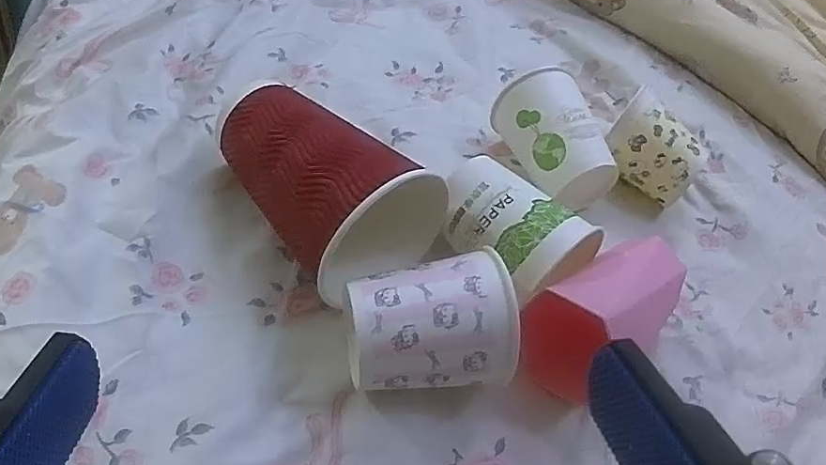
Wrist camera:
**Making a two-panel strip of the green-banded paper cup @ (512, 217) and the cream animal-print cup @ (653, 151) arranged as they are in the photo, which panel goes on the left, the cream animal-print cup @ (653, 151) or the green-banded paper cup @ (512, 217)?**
the green-banded paper cup

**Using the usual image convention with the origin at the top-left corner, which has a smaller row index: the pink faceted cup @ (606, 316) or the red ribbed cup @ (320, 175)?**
the red ribbed cup

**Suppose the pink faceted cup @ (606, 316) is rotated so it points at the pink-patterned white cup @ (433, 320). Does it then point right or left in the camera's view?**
left

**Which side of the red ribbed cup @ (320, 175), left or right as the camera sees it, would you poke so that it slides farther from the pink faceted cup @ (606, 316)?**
right

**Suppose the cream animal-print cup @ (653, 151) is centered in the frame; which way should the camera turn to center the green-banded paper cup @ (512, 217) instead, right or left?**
left

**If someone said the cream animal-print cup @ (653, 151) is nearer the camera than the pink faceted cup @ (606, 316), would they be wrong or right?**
wrong

